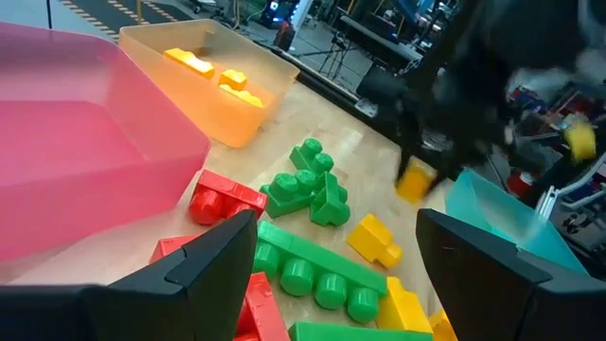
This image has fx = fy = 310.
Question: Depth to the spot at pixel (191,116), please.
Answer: 14.6 in.

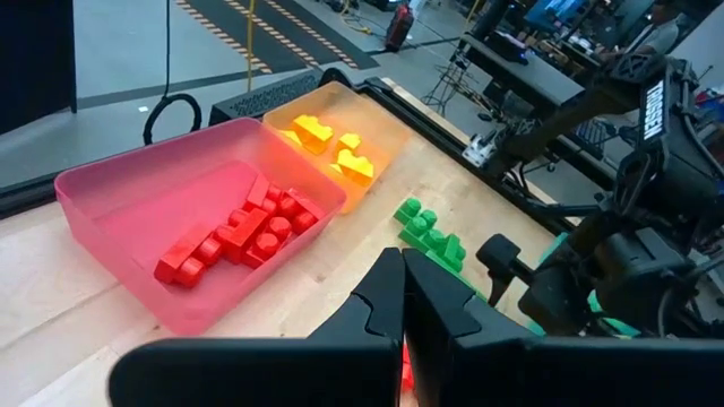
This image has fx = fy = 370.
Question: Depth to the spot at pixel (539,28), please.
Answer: 52.2 in.

